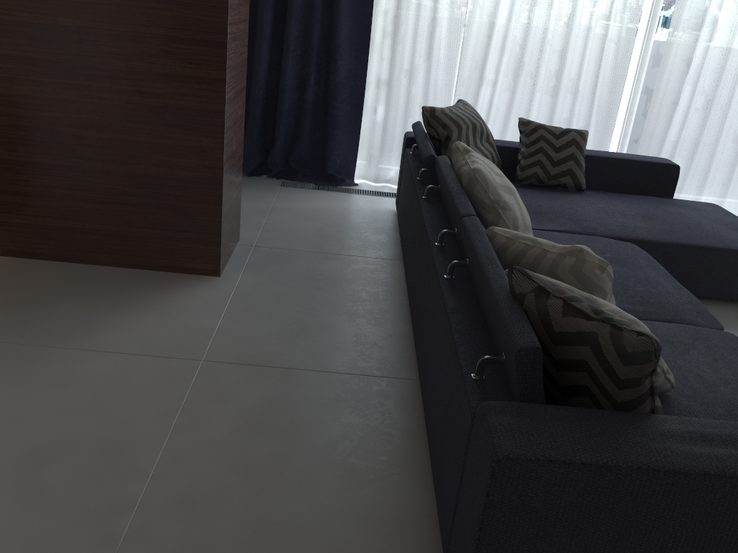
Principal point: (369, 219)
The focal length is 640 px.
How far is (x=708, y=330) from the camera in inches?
85.1

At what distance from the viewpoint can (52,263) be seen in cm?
277

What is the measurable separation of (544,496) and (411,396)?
3.22 feet

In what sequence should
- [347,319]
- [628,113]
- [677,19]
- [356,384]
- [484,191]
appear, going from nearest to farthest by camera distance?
1. [356,384]
2. [484,191]
3. [347,319]
4. [677,19]
5. [628,113]

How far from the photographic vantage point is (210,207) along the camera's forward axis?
8.88 ft

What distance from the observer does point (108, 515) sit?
1.53 m

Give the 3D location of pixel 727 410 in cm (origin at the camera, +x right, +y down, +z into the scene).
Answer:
(93, 50, 165)

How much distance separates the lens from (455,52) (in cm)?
415

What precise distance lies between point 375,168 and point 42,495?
3.14m

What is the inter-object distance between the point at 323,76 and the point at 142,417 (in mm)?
2790

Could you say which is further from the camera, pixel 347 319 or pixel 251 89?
pixel 251 89

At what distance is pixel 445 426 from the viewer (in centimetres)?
162

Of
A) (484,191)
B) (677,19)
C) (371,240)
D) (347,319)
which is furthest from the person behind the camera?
(677,19)

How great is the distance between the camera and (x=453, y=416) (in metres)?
1.52

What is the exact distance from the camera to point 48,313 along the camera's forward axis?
237cm

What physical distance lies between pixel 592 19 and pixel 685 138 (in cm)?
106

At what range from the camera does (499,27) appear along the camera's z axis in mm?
4132

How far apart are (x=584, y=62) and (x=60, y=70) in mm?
3143

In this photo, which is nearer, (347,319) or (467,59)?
(347,319)

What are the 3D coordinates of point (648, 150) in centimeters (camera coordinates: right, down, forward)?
(190, -47, 433)

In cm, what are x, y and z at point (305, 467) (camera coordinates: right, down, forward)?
(-17, 68, 176)

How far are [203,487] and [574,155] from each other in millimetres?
2709

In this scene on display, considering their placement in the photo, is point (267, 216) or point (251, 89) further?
point (251, 89)
